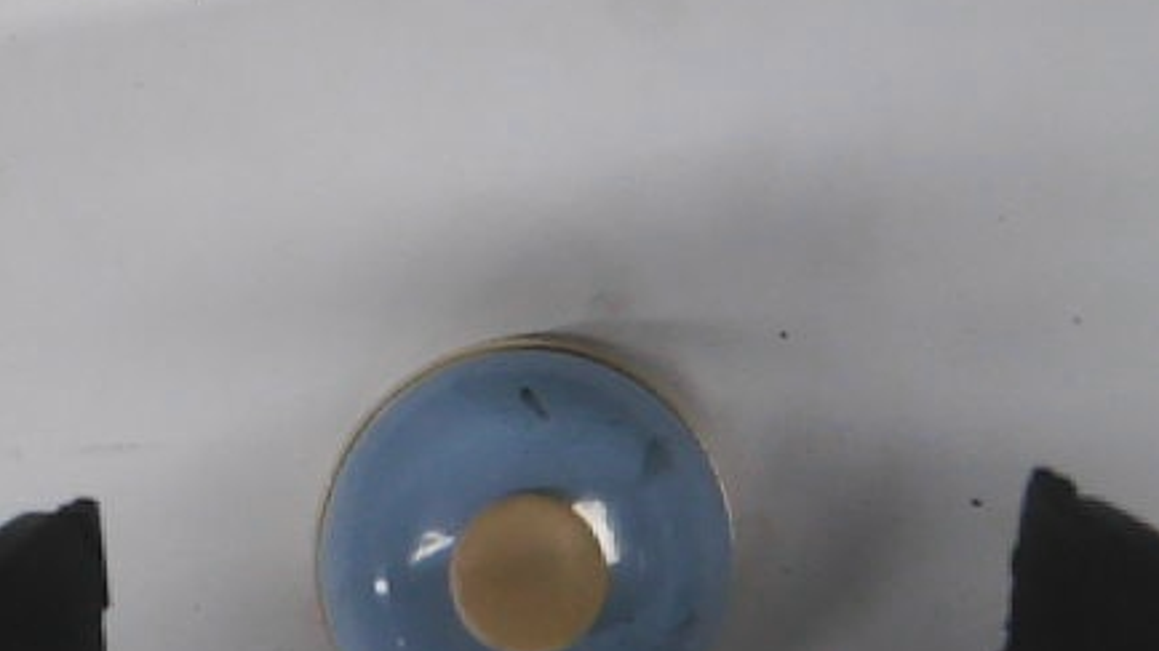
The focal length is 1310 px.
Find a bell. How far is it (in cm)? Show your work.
Position in the image: (527, 556)
Edges: (319, 553), (730, 553)
Apparent size = 730 - 319 = 411 px
True size: about 5.9 cm
Depth = focal length * true size / apparent size = 1310 * 5.9 / 411 = 18.8 cm
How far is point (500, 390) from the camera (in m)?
0.187
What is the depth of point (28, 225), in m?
0.221
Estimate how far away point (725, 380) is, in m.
0.219
